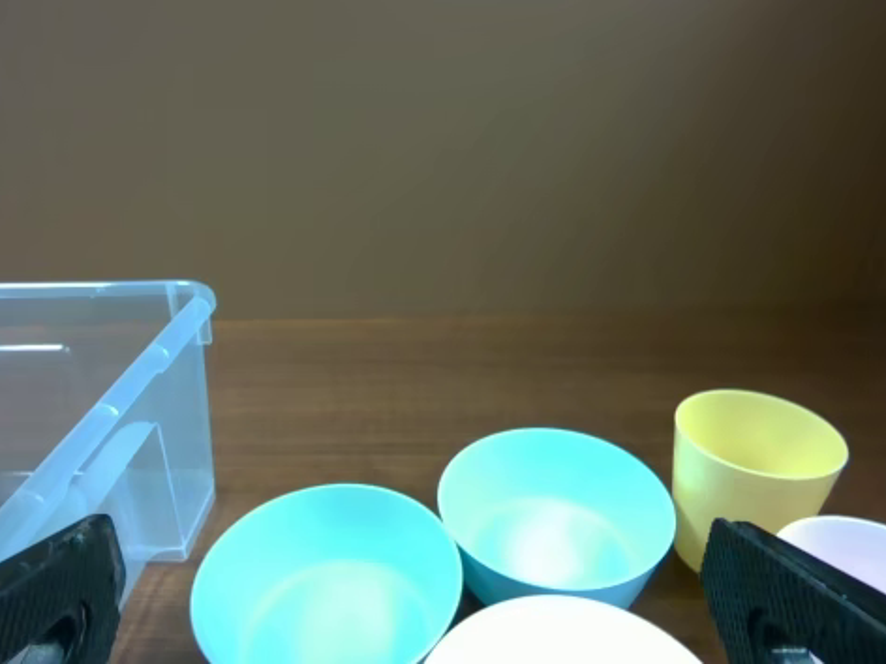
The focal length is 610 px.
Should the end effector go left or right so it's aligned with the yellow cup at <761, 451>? right
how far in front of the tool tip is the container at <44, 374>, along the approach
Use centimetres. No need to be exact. about 24 cm
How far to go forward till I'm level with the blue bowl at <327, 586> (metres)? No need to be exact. about 0.16 m
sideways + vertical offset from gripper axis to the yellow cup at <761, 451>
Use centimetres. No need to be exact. right by 18 cm, then down by 13 cm
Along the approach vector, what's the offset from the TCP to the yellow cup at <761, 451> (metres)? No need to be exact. about 0.21 m
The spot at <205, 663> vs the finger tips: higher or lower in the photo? lower
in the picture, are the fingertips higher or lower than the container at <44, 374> lower
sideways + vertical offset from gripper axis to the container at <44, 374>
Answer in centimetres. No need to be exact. left by 23 cm, then down by 10 cm
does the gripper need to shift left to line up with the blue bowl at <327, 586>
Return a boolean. true
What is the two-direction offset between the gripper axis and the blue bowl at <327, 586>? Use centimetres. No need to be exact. left by 5 cm, then down by 19 cm
